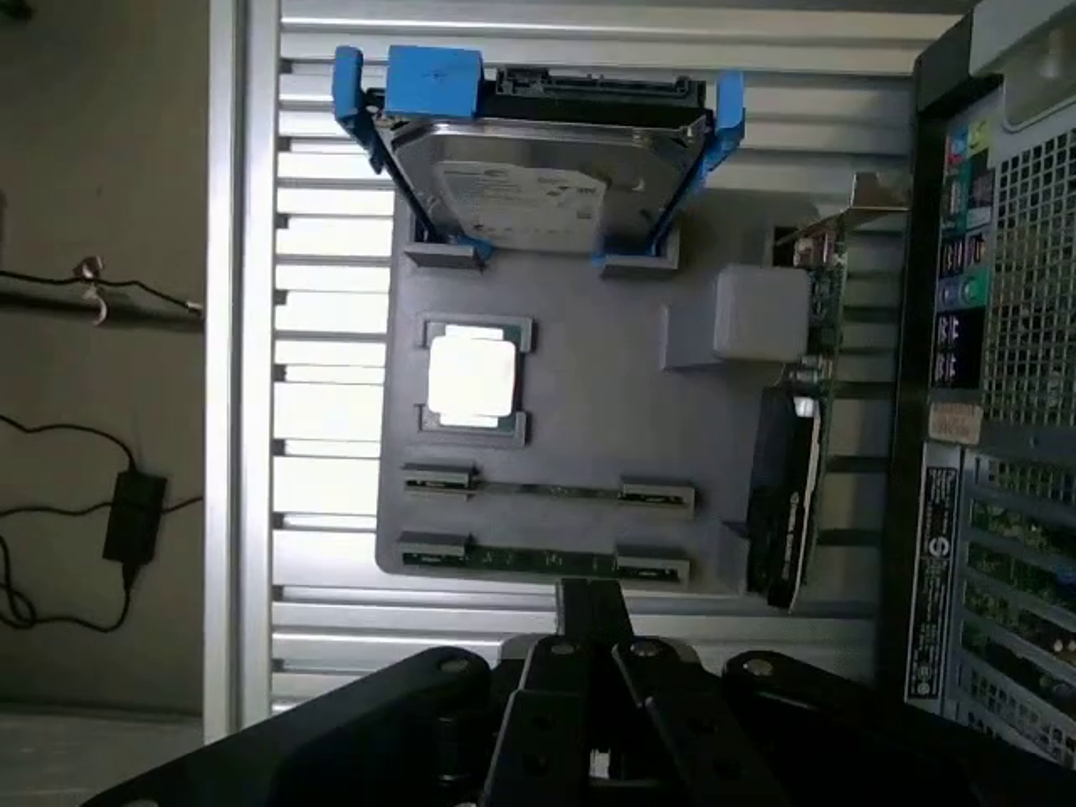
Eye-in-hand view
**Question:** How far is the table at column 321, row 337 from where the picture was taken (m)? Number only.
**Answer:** 0.352

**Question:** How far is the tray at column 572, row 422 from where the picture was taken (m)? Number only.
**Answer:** 0.340

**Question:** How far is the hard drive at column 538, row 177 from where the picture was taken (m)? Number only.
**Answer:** 0.224

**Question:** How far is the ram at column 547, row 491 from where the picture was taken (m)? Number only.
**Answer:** 0.340

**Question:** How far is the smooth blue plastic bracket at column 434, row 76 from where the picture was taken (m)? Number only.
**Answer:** 0.185

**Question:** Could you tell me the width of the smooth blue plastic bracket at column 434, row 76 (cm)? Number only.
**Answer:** 2.7

